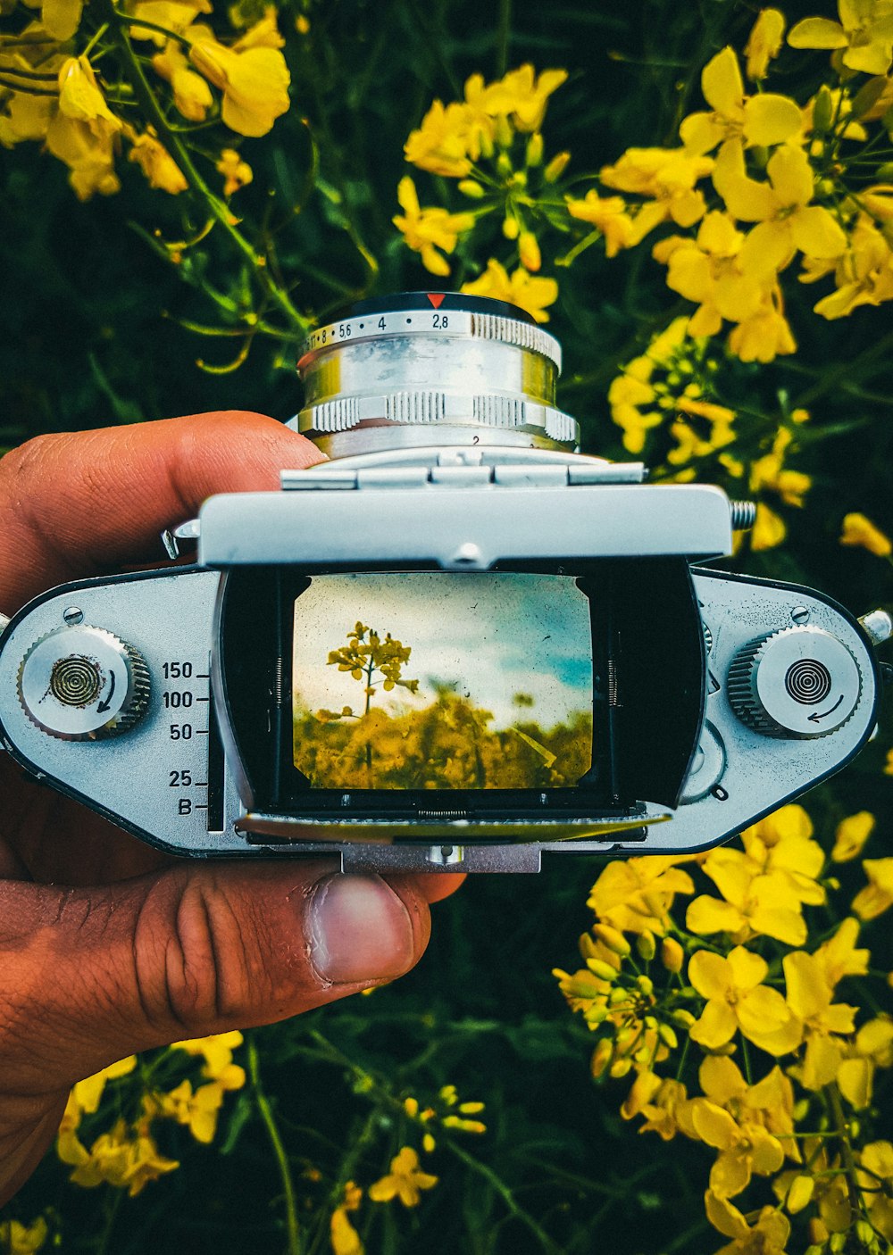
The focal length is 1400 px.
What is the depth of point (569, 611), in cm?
18.7
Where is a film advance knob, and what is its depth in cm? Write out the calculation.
Location: (794, 683)
Edges: (728, 686), (861, 680)
Size in the image = sqrt((861 - 728)^2 + (686 - 680)^2) = 133 px
Actual size: about 1.9 cm
Depth = focal length * actual size / size in the image = 1400 * 1.9 / 133 = 20.0 cm
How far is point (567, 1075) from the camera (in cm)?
29.5
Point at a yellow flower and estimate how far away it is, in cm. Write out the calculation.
Location: (816, 1017)
Edges: (803, 951), (829, 1082)
Size in the image = sqrt((829 - 803)^2 + (1082 - 951)^2) = 134 px
Actual size: about 2.2 cm
Depth = focal length * actual size / size in the image = 1400 * 2.2 / 134 = 23.0 cm
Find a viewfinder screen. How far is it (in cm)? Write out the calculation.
Location: (442, 680)
Edges: (292, 680), (590, 683)
Size in the image = sqrt((590 - 292)^2 + (683 - 680)^2) = 298 px
Actual size: about 3.9 cm
Depth = focal length * actual size / size in the image = 1400 * 3.9 / 298 = 18.3 cm
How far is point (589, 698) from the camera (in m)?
0.187
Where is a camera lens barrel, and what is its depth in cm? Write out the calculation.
Location: (431, 378)
Edges: (300, 376), (556, 378)
Size in the image = sqrt((556 - 300)^2 + (378 - 376)^2) = 256 px
Actual size: about 3.6 cm
Depth = focal length * actual size / size in the image = 1400 * 3.6 / 256 = 19.7 cm
